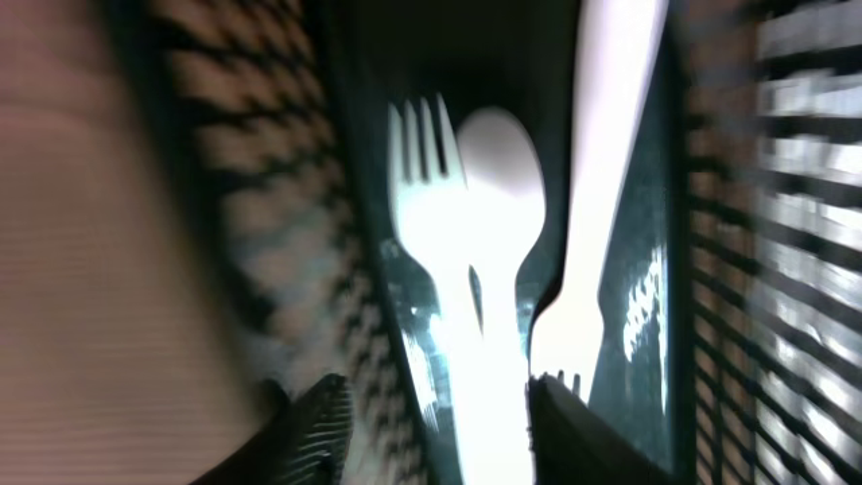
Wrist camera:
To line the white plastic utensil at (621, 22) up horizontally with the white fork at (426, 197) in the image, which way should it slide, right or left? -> left
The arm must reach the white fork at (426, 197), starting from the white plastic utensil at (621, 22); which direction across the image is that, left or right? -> left
